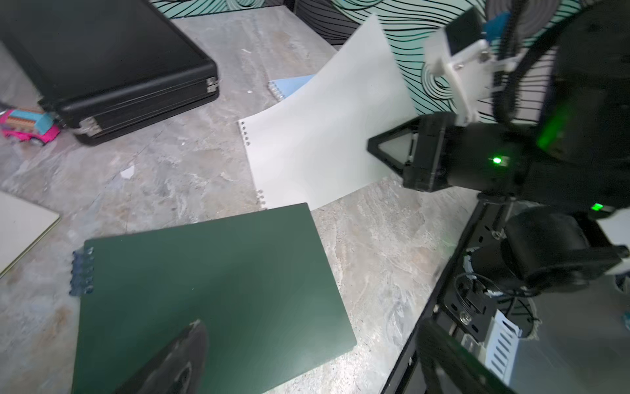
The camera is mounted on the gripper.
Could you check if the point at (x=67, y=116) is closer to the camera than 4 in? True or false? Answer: false
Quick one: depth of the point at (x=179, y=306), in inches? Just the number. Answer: 9.3
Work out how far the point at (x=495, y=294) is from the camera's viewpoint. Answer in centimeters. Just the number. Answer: 32.6
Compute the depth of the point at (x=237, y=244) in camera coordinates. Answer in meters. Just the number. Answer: 0.283
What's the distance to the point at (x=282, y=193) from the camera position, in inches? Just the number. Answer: 13.3
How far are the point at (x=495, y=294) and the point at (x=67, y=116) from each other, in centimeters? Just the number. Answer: 59.9
